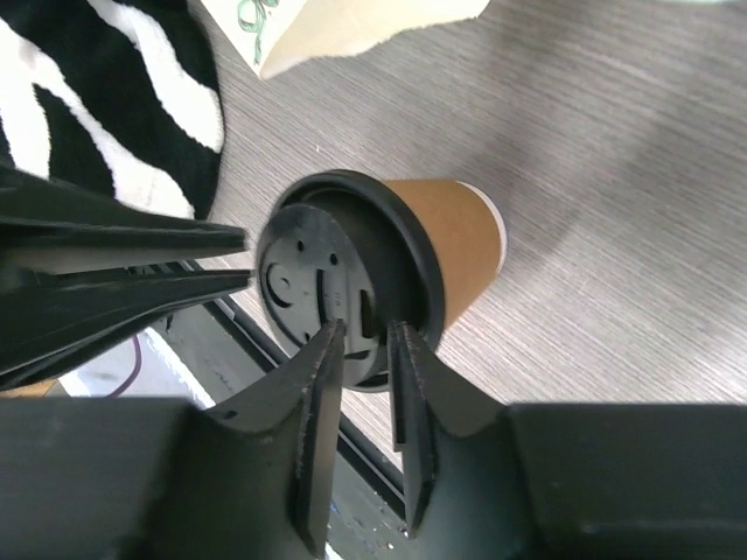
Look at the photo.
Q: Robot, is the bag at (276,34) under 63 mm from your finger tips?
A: no
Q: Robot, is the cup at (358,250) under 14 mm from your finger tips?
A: no
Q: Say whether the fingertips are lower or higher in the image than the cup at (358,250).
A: lower
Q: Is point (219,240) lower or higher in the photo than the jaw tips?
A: higher
